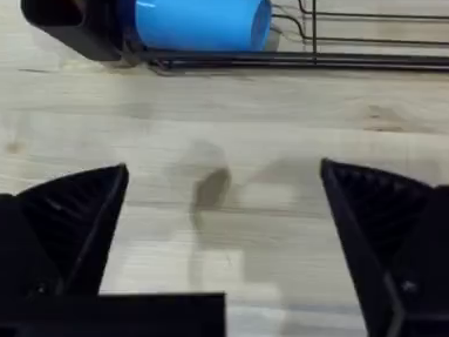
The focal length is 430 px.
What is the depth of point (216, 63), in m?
0.446
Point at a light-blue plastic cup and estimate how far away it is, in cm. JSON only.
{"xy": [185, 12], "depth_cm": 35.7}
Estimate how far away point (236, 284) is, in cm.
42.0
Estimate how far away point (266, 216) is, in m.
0.428
